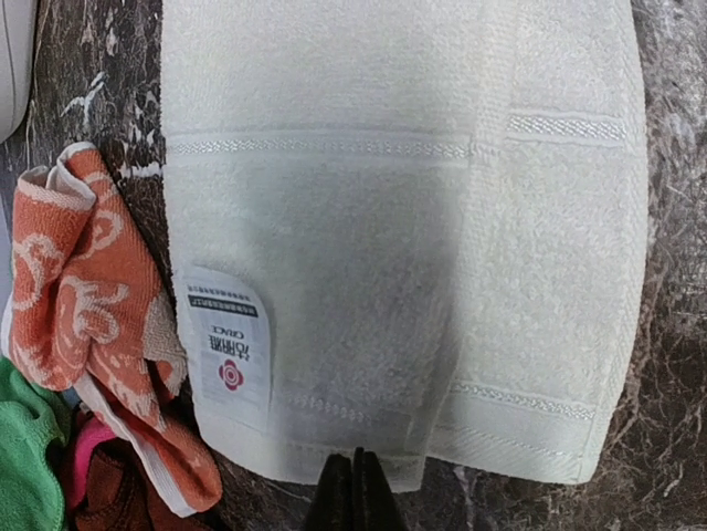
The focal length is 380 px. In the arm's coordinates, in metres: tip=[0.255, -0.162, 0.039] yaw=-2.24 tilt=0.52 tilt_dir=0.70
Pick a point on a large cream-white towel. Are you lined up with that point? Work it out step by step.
Large cream-white towel: at (415, 172)
Going straight down, the gripper lands at: (384, 426)
Gap right in the image ≈ 0.004 m
Gap up in the image ≈ 0.074 m
Image right, in the arm's axes = (cos(yaw), sin(yaw)) = (cos(-2.24), sin(-2.24)) = (-0.620, -0.784)
Image up, in the arm's axes = (-sin(yaw), cos(yaw)) = (0.784, -0.620)
Move = gap right × image right + gap up × image up = 0.004 × (-0.620, -0.784) + 0.074 × (0.784, -0.620) = (0.056, -0.049) m
Goal = tip + move = (0.255, -0.162) + (0.056, -0.049) = (0.311, -0.211) m
Distance to move = √(0.056² + (-0.049)²) = 0.074 m
Lined up (within 0.02 m)? 0.074 ≥ 0.02, so no
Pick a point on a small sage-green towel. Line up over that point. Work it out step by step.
Small sage-green towel: at (35, 419)
Going straight down, the gripper lands at: (384, 426)
Gap right in the image ≈ -0.206 m
Gap up in the image ≈ -0.061 m
Image right, in the arm's axes = (cos(yaw), sin(yaw)) = (cos(-2.24), sin(-2.24)) = (-0.620, -0.784)
Image up, in the arm's axes = (-sin(yaw), cos(yaw)) = (0.784, -0.620)
Move = gap right × image right + gap up × image up = -0.206 × (-0.620, -0.784) + (-0.061) × (0.784, -0.620) = (0.080, 0.199) m
Goal = tip + move = (0.255, -0.162) + (0.080, 0.199) = (0.335, 0.037) m
Distance to move = √(0.080² + 0.199²) = 0.214 m
Lined up before moving (within 0.02 m)? 0.214 ≥ 0.02, so no
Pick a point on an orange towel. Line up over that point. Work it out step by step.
Orange towel: at (94, 331)
Going straight down, the gripper lands at: (384, 426)
Gap right in the image ≈ -0.110 m
Gap up in the image ≈ 0.019 m
Image right, in the arm's axes = (cos(yaw), sin(yaw)) = (cos(-2.24), sin(-2.24)) = (-0.620, -0.784)
Image up, in the arm's axes = (-sin(yaw), cos(yaw)) = (0.784, -0.620)
Move = gap right × image right + gap up × image up = -0.110 × (-0.620, -0.784) + 0.019 × (0.784, -0.620) = (0.083, 0.074) m
Goal = tip + move = (0.255, -0.162) + (0.083, 0.074) = (0.338, -0.088) m
Distance to move = √(0.083² + 0.074²) = 0.111 m
Lined up before moving (within 0.02 m)? 0.111 ≥ 0.02, so no
